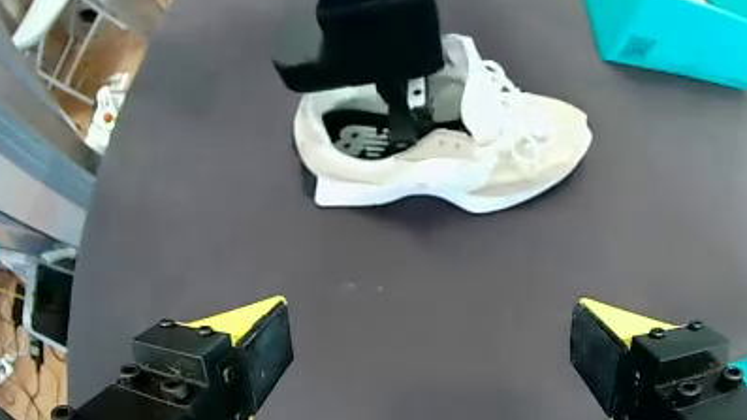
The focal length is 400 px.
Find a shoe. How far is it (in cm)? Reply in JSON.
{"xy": [501, 142], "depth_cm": 32.6}
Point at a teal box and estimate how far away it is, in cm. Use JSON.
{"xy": [727, 38], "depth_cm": 41.1}
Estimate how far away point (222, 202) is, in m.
0.372
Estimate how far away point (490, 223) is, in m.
0.389
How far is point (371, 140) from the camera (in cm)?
36.7
